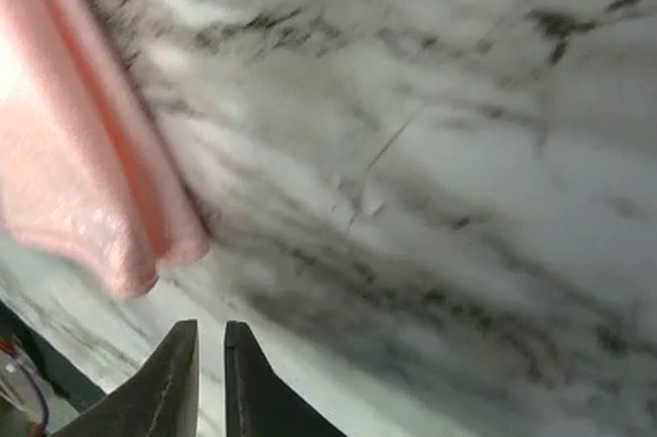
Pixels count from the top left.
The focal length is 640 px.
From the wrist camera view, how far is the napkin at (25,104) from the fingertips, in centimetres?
6.6
